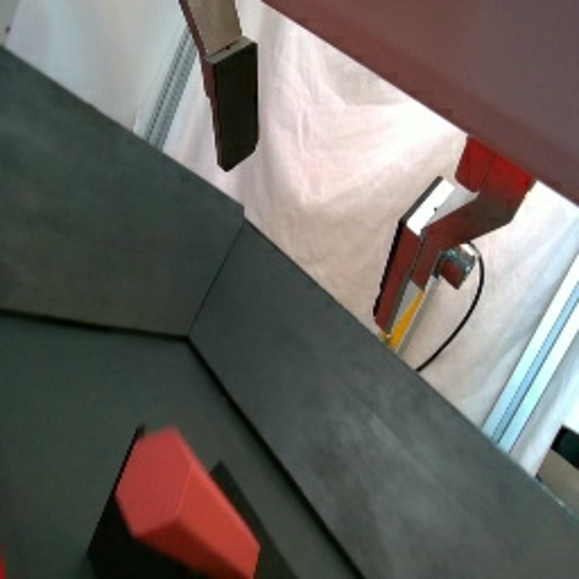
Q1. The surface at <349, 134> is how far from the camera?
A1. roughly 690 millimeters

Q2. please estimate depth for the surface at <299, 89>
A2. roughly 766 millimeters

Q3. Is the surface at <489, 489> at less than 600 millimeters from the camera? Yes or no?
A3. yes

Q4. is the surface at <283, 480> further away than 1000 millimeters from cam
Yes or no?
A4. no

